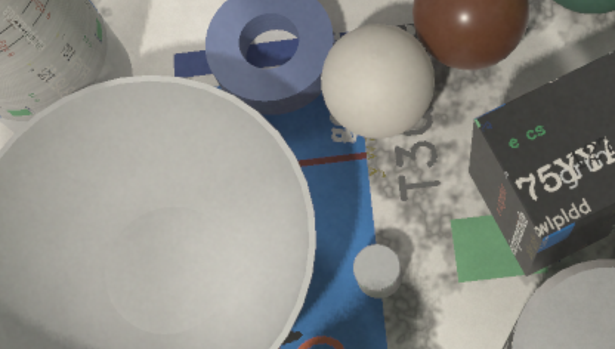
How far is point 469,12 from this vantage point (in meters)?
0.433

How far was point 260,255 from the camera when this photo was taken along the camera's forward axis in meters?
0.458

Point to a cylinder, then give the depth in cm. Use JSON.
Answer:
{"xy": [377, 271], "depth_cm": 43.5}

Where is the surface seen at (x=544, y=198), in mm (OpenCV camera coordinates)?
(100, 10, 379)

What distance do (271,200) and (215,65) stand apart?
3.21 inches

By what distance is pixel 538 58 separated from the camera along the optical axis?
1.576 feet

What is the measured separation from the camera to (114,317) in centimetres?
46.3

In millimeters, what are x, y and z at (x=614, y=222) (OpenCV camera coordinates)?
(143, 22, 416)

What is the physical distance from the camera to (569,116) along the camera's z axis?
0.389 metres

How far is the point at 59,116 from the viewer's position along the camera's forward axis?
1.467 ft

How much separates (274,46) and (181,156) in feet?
0.269

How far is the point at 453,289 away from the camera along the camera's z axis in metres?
0.449

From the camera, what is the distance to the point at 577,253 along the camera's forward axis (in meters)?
0.445
